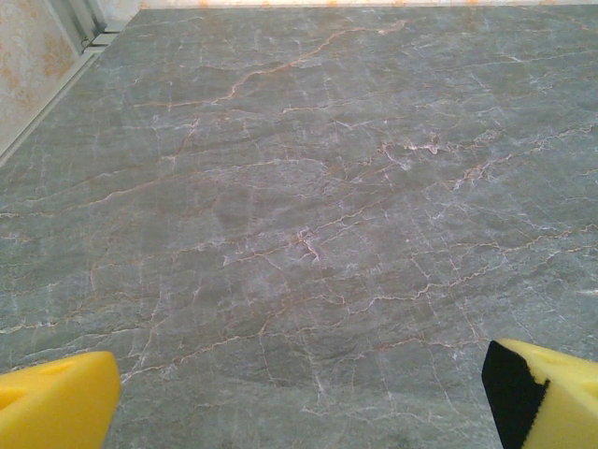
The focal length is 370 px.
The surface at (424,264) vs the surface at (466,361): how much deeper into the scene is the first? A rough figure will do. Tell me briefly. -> Close to 3 centimetres.
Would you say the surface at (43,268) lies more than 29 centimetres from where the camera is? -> No.
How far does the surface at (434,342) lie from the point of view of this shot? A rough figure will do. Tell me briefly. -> Approximately 16 centimetres.
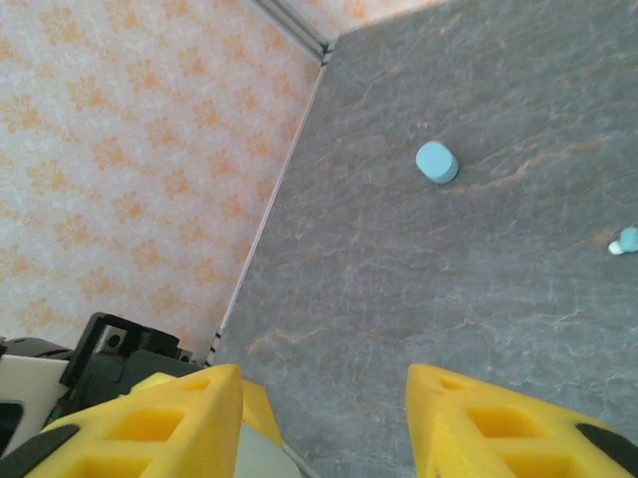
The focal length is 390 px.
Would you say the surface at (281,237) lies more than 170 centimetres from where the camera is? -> No.
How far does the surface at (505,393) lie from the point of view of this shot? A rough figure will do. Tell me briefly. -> Approximately 7 centimetres.
